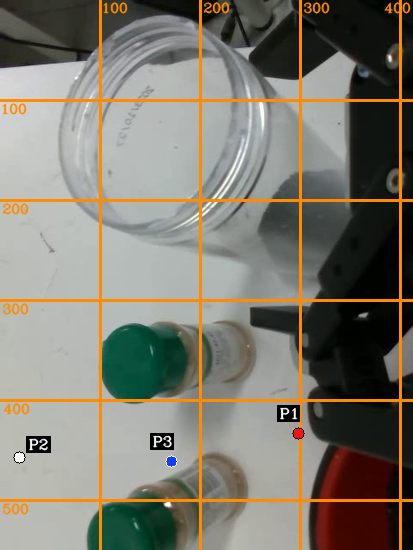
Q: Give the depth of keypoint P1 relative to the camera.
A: Relative to the camera, keypoint P1 sits at a depth of 30.0 cm.
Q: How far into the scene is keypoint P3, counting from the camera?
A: Relative to the camera, keypoint P3 sits at a depth of 33.8 cm.
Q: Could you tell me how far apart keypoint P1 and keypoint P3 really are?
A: A string stretched from keypoint P1 to keypoint P3 would measure 9.0 cm.
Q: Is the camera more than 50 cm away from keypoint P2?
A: nope
